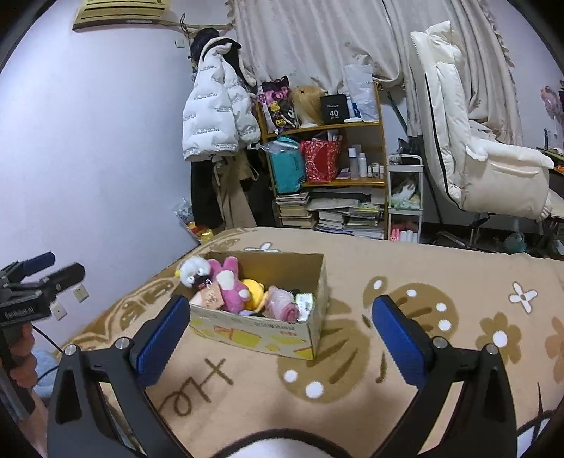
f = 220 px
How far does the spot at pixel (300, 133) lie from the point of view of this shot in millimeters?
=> 1165
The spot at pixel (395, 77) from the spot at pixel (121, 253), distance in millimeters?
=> 1916
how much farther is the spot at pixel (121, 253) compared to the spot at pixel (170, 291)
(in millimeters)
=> 558
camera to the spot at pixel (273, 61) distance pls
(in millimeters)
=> 1127
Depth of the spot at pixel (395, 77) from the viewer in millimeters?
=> 849
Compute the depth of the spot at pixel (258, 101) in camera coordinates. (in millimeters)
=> 1113
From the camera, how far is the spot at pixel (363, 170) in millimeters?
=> 1163
